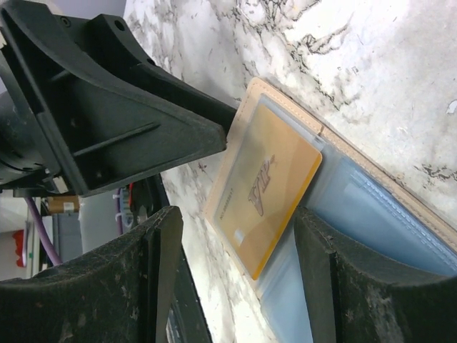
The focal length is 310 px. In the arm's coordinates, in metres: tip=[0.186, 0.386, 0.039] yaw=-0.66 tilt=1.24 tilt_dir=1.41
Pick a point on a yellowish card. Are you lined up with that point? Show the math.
Yellowish card: at (276, 162)
Going straight down, the gripper lands at: (276, 211)
Offset right in the image ~ 0.002 m
Offset up in the image ~ 0.025 m
Image right, in the arm's axes = (cos(yaw), sin(yaw)) = (cos(-0.66), sin(-0.66)) = (0.790, -0.613)
Image up, in the arm's axes = (-sin(yaw), cos(yaw)) = (0.613, 0.790)
Move = offset right * image right + offset up * image up = 0.002 * (0.790, -0.613) + 0.025 * (0.613, 0.790) = (0.017, 0.019) m
Goal = tip + move = (0.186, 0.386) + (0.017, 0.019) = (0.203, 0.405) m
Distance to move = sqrt(0.017**2 + 0.019**2) = 0.025 m
Lined up (within 0.02 m)? 0.025 >= 0.02, so no
